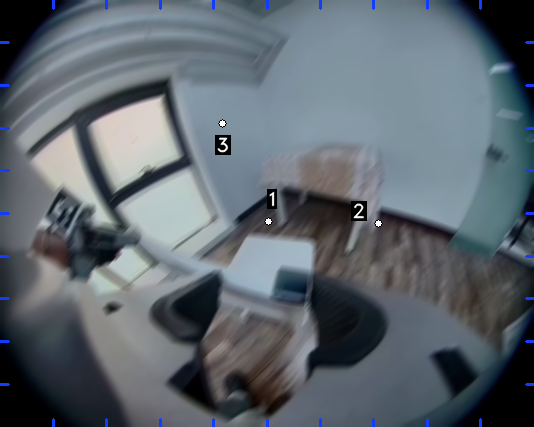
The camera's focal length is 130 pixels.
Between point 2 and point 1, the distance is 125 centimeters.
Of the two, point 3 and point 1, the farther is point 1.
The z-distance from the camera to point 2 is 109 centimeters.
